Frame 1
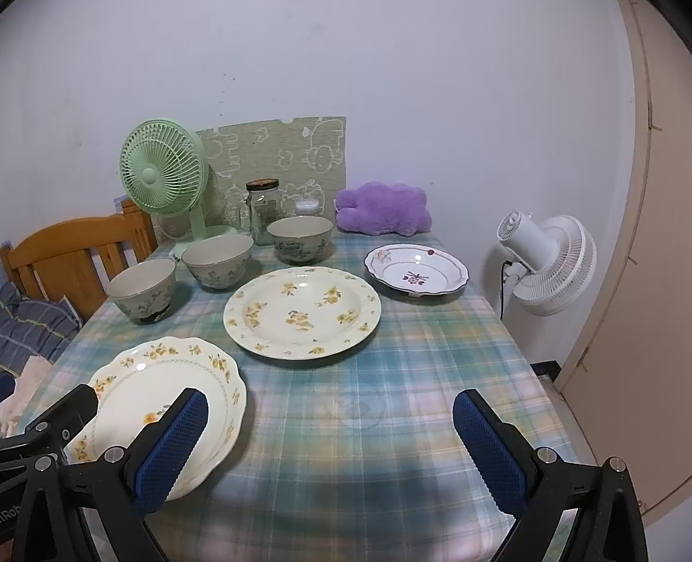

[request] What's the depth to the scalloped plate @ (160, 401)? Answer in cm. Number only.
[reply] 26.0
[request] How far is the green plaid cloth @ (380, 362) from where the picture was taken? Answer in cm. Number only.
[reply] 33.6
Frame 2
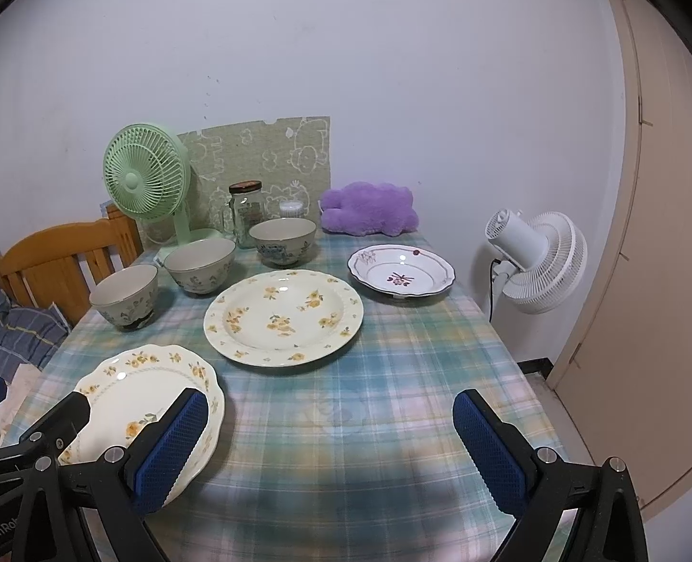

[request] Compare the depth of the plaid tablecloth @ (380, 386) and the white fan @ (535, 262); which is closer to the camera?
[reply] plaid tablecloth
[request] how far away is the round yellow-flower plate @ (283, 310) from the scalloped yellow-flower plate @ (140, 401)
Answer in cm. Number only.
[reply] 23.3
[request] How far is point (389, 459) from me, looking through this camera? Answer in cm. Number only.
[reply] 22.7
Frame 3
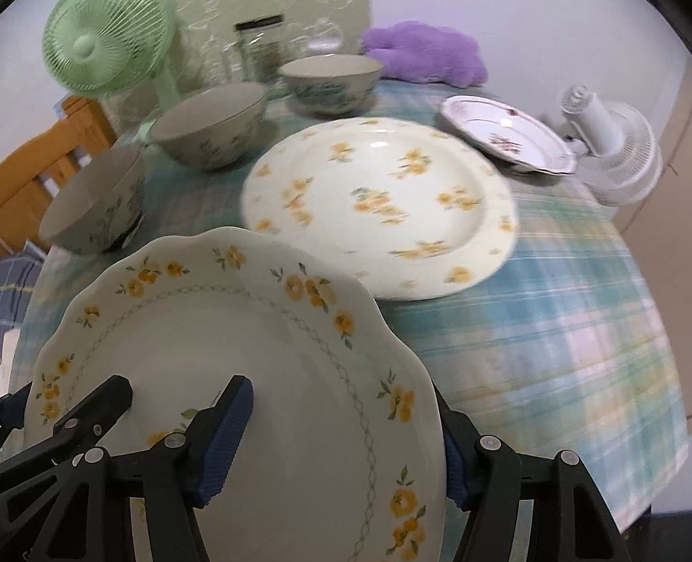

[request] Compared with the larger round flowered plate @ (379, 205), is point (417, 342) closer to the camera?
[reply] yes
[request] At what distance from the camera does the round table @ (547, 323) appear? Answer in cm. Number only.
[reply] 17.8
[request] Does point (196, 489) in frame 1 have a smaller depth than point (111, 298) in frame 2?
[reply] yes
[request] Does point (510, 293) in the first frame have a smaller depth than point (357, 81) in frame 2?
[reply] no
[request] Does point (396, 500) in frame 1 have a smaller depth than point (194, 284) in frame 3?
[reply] no
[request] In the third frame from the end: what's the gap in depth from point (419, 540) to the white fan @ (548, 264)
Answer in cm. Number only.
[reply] 46.1
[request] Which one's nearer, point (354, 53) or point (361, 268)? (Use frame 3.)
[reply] point (361, 268)
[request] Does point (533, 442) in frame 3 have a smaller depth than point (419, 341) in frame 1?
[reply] yes
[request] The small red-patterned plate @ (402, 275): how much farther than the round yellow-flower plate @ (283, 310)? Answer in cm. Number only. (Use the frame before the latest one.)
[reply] 9.2
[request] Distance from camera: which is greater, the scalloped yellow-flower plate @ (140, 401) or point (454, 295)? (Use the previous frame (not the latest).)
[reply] point (454, 295)
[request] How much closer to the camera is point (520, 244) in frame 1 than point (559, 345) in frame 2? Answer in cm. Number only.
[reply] 47.6
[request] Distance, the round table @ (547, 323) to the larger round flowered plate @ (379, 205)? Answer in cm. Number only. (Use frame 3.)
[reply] 15.9
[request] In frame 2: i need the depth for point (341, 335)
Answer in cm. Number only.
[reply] 33.0
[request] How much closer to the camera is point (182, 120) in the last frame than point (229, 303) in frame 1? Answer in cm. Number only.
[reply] 12.4
